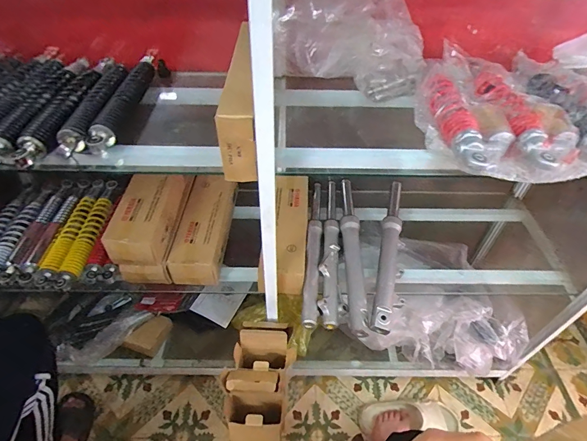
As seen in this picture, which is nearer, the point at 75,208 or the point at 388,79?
the point at 388,79

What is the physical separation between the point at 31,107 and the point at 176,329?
843mm

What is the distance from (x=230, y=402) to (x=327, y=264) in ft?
1.198

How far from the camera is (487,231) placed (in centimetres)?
121.5

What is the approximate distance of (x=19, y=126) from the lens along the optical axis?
589mm

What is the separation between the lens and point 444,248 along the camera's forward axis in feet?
3.569

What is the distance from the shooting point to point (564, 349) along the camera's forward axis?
4.052ft

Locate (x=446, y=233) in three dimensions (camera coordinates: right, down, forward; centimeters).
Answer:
(57.1, 4.9, 131.5)

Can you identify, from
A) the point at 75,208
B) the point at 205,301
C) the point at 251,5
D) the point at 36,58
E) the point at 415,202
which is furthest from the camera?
the point at 205,301

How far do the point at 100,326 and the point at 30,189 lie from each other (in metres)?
0.456

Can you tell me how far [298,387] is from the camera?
3.717ft

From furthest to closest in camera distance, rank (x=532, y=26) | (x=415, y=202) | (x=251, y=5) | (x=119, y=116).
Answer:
(x=415, y=202), (x=532, y=26), (x=119, y=116), (x=251, y=5)

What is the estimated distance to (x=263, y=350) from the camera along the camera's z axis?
84.5 centimetres

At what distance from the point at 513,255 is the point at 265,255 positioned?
0.854 metres

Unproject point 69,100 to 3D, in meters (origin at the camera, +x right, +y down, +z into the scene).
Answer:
(-0.423, -0.225, 0.664)

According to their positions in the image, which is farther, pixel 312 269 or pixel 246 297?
pixel 246 297

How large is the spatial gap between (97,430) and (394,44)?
1.281m

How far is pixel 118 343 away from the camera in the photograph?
107.0cm

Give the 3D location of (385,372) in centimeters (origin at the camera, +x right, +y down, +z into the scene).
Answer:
(30.2, 49.9, 116.2)

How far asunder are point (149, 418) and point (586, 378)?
1.400 meters

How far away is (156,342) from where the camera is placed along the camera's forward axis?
1.066 metres

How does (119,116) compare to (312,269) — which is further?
(312,269)

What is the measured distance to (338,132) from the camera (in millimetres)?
989
